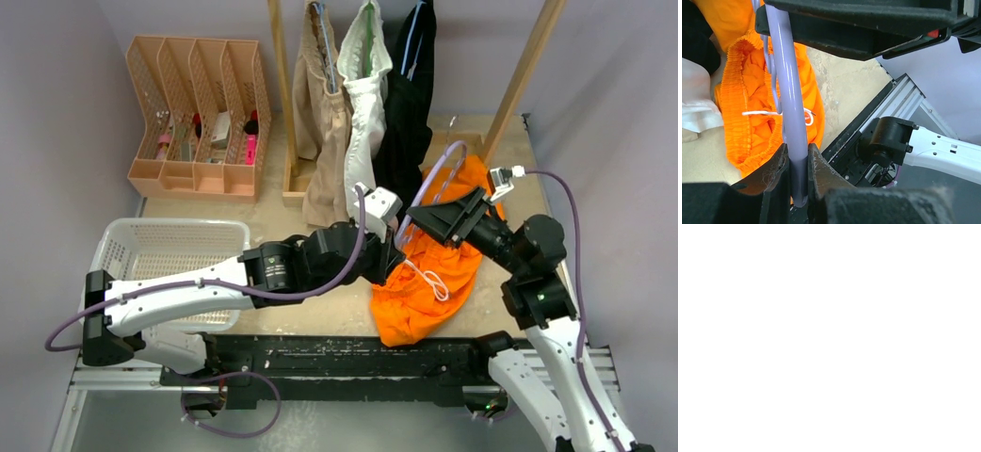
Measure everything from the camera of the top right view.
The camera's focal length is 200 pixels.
> gripper to the waistband located at (732, 93): go left or go right?
A. left
B. right
A.
> Robot, how far forward along the approach axis is the waistband located at (732, 93) from your fingertips?
A. 56.8 cm
B. 20.0 cm
C. 33.7 cm
B.
